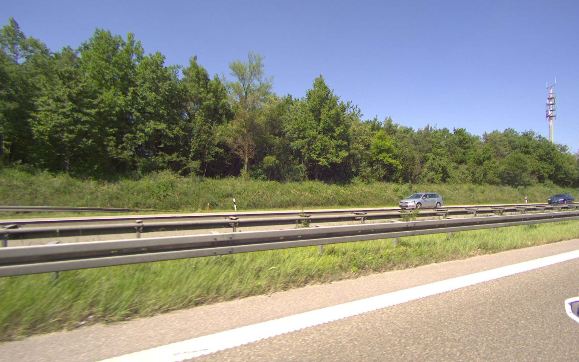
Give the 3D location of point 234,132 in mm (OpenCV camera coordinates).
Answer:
(-6412, -5525, 33504)

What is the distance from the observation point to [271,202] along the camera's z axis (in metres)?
29.1

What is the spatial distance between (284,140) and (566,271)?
108 feet

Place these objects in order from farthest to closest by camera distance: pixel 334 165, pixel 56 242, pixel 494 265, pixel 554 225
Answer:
pixel 334 165
pixel 554 225
pixel 56 242
pixel 494 265

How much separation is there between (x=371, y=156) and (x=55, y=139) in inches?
1525

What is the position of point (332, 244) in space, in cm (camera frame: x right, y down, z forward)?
(79, 115, 579)

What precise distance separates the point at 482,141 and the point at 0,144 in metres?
81.3

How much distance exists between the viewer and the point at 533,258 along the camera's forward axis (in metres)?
6.14

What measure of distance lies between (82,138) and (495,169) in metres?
67.4

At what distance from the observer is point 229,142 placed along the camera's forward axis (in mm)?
35015

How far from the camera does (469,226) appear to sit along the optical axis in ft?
24.2

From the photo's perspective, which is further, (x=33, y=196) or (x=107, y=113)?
(x=107, y=113)

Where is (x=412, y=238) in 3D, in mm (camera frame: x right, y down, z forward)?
(2851, 1245, 6986)

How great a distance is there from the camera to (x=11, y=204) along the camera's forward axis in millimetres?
17484

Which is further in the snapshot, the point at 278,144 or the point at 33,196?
the point at 278,144

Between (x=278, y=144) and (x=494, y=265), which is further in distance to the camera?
(x=278, y=144)

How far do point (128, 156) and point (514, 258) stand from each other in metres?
29.2

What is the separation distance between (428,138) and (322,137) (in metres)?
27.2

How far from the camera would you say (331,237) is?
206 inches

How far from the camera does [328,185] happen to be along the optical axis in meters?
34.8

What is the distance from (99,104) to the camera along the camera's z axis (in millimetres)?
25569

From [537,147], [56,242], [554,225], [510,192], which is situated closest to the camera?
[56,242]

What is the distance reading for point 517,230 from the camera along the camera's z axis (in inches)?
307
